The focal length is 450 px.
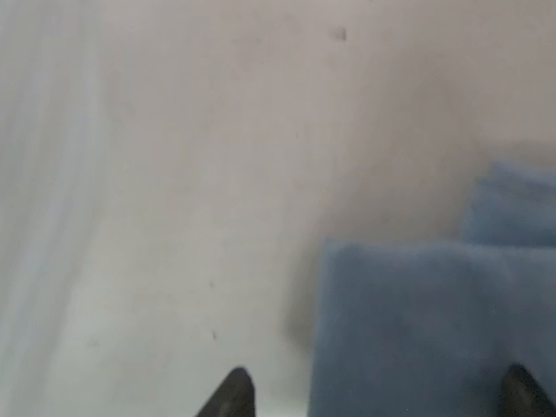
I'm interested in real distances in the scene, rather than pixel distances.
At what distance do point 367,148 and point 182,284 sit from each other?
0.190 feet

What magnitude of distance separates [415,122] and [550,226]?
0.038 metres

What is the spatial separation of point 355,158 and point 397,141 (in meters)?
0.011

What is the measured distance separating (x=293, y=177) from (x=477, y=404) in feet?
0.205

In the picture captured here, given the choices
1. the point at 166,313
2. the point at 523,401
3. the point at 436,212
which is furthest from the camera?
the point at 166,313

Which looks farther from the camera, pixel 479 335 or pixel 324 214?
pixel 324 214

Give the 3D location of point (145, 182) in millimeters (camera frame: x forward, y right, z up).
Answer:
(128, -33, 7)

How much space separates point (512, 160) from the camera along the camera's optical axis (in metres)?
0.099

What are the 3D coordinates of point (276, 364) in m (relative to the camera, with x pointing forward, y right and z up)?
(0.122, 0.001, -0.035)

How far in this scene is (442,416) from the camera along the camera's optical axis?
9.4 cm

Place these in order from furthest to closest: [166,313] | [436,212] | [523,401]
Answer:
[166,313], [436,212], [523,401]

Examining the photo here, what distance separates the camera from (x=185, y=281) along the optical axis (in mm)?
127

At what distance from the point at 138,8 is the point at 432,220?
0.304ft

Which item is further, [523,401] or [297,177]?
[297,177]

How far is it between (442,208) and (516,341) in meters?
0.032

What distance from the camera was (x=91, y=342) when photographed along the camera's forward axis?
13.6cm

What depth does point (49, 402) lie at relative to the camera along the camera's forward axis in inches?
5.54

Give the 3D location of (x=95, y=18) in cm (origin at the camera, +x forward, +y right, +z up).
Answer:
(12.7, -4.8, 4.8)

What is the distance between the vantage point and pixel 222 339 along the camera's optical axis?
0.126 metres

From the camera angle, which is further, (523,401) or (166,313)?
(166,313)

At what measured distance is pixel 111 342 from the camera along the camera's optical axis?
13.5cm

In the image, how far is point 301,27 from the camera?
0.111m

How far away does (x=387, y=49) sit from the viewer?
10.5 cm
